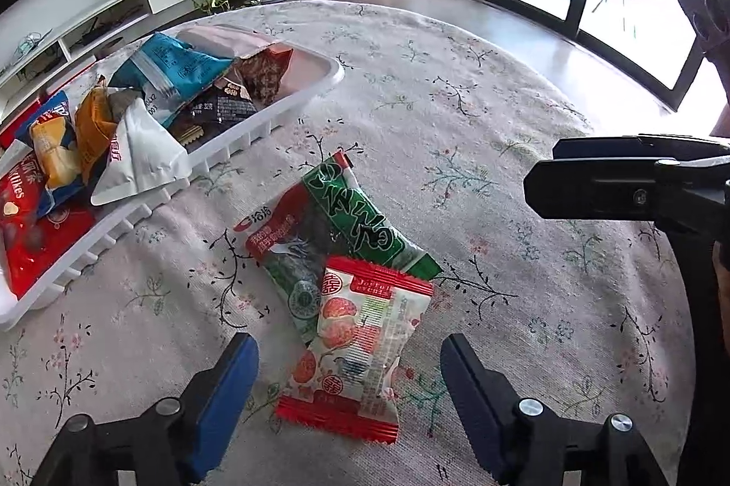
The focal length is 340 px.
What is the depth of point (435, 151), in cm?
19.1
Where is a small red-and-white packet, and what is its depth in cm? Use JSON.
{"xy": [339, 387], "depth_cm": 11.3}
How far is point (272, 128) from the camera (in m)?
0.201
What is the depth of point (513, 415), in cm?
6.2
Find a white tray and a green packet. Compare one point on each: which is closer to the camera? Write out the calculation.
White tray: pixel (303, 72), depth ≈ 21.3 cm
Green packet: pixel (324, 217), depth ≈ 14.6 cm
Compare the depths: 14.6 < 21.3
Closer: green packet
